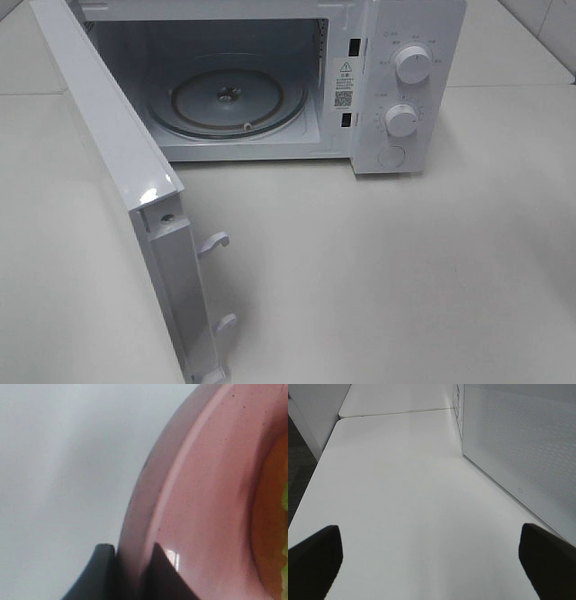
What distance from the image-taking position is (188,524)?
149mm

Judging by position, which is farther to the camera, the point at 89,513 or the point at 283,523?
the point at 89,513

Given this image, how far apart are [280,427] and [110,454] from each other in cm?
21.4

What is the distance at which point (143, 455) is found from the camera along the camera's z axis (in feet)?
1.269

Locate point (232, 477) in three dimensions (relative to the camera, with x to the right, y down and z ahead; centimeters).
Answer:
(3.9, -0.6, 16.0)

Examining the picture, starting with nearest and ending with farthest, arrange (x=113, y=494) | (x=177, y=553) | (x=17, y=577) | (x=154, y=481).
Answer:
(x=154, y=481) → (x=177, y=553) → (x=17, y=577) → (x=113, y=494)

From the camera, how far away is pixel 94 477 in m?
0.343

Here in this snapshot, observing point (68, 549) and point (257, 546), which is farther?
point (68, 549)

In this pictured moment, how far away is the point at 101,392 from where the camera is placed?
0.351 meters

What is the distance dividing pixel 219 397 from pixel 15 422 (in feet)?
0.742

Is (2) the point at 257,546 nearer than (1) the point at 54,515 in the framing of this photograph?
Yes

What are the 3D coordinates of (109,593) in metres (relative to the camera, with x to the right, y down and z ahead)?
(-0.009, 0.027, 0.097)

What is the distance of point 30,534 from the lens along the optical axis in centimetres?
29.9

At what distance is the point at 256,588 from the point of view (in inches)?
6.86

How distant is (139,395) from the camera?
0.386m

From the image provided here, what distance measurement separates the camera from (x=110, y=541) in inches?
14.01

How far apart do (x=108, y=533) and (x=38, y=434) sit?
11.7cm

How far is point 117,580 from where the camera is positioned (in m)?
0.104

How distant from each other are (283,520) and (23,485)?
8.37 inches

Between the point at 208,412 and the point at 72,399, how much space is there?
0.811ft

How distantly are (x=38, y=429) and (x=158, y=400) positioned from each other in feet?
0.507

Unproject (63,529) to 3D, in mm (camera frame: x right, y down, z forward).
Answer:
(-72, 34, 320)

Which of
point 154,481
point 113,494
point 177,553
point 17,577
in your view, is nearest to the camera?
point 154,481
